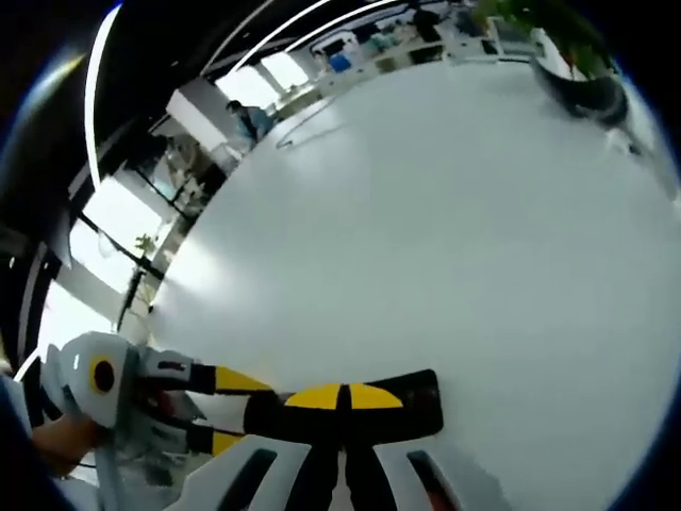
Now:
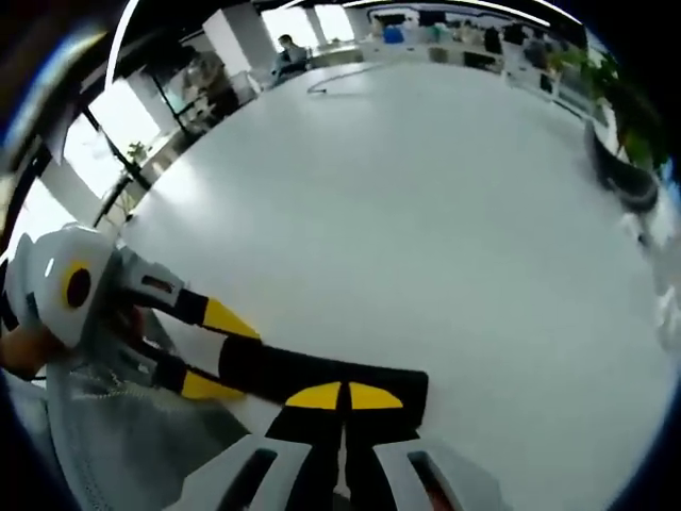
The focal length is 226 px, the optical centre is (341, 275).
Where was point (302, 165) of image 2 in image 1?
[290, 218]
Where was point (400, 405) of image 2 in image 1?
on the gripper
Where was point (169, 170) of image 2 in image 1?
[177, 256]
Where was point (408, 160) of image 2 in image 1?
[382, 177]
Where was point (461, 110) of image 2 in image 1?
[418, 107]
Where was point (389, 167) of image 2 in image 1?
[367, 191]
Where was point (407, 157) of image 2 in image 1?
[381, 174]
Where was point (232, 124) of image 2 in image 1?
[222, 195]
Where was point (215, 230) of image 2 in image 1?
[228, 302]
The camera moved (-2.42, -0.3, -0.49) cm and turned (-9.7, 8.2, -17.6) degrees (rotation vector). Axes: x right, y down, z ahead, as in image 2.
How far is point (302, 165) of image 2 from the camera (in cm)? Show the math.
Match in image 1: (290, 218)
Lens distortion: too large to triangulate
Depth by eye ≈ 26.9 cm
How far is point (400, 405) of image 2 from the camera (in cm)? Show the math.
Match in image 1: it moves with the camera, so can't triangulate
Depth by eye ≈ 8.0 cm
